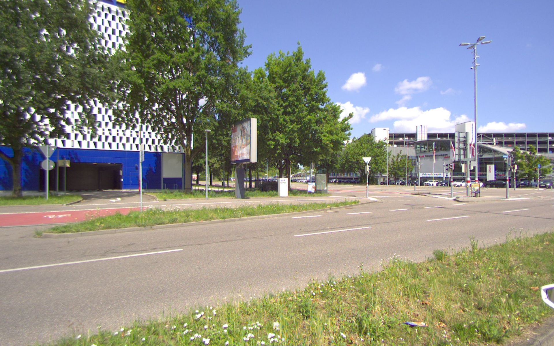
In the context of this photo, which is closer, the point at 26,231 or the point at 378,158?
the point at 26,231

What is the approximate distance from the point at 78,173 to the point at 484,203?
147 ft

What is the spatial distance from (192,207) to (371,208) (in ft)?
29.3

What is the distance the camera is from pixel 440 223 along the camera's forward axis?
923 centimetres

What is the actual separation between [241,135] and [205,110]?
17.2 feet

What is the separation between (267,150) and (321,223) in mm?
21572

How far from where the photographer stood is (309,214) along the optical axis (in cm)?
1179

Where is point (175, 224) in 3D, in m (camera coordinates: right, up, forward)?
(-3.53, -1.62, 9.67)

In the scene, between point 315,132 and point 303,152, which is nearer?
point 315,132

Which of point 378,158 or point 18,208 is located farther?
point 378,158

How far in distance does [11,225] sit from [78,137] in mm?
25619

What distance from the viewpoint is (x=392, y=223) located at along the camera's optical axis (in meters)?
9.28

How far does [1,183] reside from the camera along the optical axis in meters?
27.9

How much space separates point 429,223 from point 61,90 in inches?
912

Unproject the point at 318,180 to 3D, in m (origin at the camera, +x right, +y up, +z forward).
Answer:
(4.67, -0.66, 33.37)

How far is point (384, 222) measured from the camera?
972 centimetres

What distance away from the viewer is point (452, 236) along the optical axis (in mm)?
7272

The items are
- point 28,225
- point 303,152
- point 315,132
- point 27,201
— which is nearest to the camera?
point 28,225

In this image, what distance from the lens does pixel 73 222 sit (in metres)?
9.58

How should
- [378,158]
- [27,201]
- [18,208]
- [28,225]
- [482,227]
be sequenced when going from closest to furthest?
[482,227] → [28,225] → [18,208] → [27,201] → [378,158]

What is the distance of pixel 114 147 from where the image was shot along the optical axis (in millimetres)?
33395

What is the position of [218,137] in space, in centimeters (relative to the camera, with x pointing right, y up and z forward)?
(-494, 296, 2332)

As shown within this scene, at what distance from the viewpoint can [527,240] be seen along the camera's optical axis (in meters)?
5.97
